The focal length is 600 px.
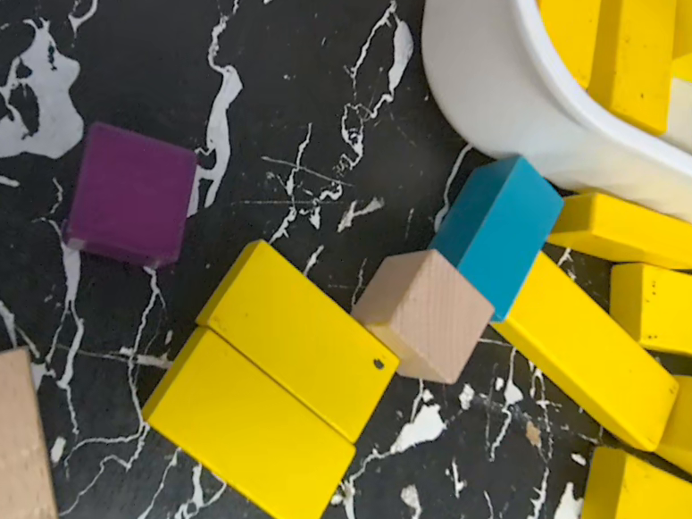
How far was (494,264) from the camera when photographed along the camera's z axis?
0.681 feet

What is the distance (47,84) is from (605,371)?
8.51 inches

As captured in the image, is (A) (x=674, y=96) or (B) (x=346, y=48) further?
(A) (x=674, y=96)

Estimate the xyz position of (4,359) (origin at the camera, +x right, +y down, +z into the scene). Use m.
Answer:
(-0.089, 0.024, 0.147)

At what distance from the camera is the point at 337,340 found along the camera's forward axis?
19.1 centimetres

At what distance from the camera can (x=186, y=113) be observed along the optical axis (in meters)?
0.188

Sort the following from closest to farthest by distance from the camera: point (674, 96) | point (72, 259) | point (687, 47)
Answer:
point (72, 259)
point (687, 47)
point (674, 96)

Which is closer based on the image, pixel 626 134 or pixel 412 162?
pixel 626 134

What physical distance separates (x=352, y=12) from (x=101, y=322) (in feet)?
0.447

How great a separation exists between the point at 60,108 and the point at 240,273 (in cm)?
7.2

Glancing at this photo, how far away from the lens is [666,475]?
249mm

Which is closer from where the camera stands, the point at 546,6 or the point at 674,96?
the point at 546,6

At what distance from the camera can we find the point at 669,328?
25.7 cm

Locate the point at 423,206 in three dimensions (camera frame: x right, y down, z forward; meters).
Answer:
(0.027, -0.019, 0.228)

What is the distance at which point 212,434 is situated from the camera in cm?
17.0

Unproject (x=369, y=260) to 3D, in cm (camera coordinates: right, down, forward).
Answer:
(0.6, 0.0, 21.5)

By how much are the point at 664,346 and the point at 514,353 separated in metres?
0.063

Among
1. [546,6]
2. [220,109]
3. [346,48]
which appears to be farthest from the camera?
[546,6]

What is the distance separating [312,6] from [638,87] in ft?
0.450

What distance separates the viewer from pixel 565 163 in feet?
0.681

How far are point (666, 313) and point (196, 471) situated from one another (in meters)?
0.191

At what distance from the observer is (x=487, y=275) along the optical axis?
0.675ft

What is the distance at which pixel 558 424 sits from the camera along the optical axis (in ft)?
0.812
